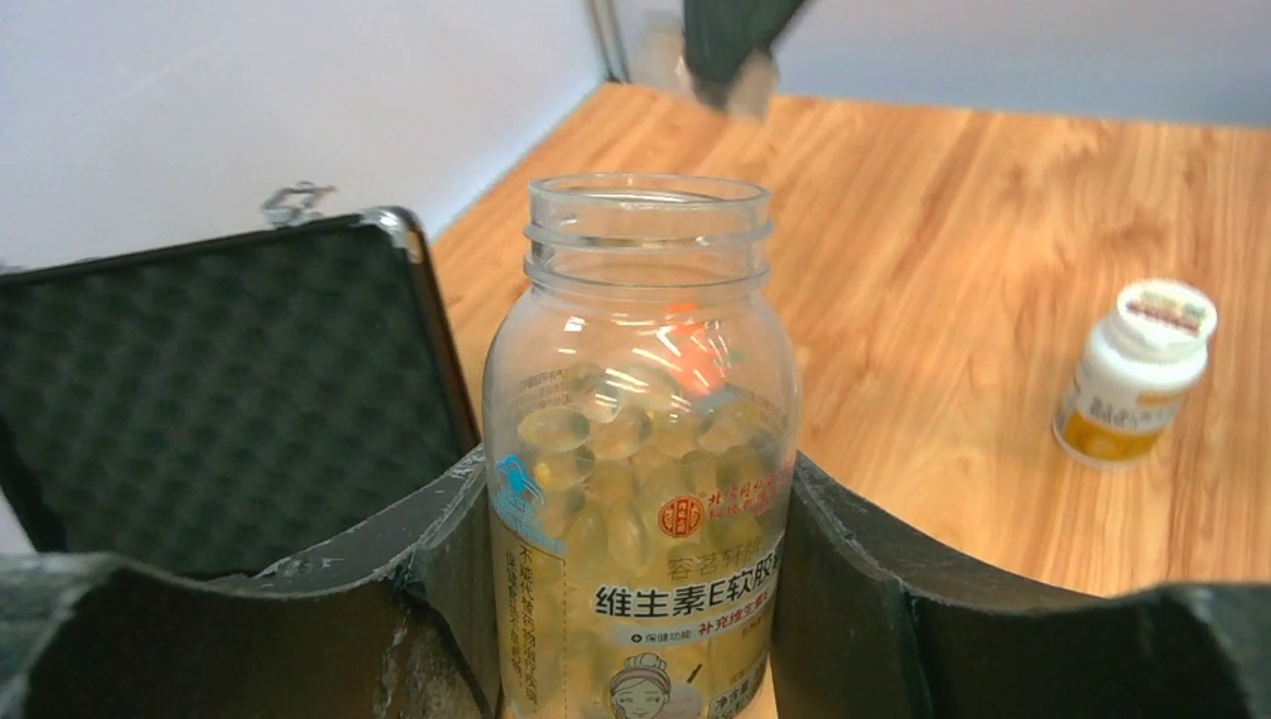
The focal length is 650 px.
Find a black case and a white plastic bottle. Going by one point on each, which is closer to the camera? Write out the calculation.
Black case: pixel (236, 405), depth ≈ 35.9 cm
White plastic bottle: pixel (1141, 367), depth ≈ 31.1 cm
Compare the depths: 31.1 < 35.9
Answer: white plastic bottle
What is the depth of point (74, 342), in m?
0.354
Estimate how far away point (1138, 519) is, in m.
0.346
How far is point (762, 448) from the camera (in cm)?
8.8
